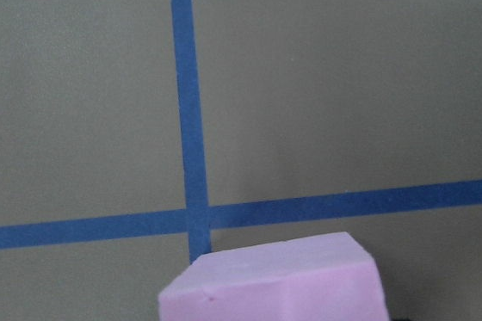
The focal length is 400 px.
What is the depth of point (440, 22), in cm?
18.1
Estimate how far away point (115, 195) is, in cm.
18.4
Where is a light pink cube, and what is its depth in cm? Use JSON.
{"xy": [322, 277], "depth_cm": 11.1}
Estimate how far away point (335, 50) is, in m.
0.184
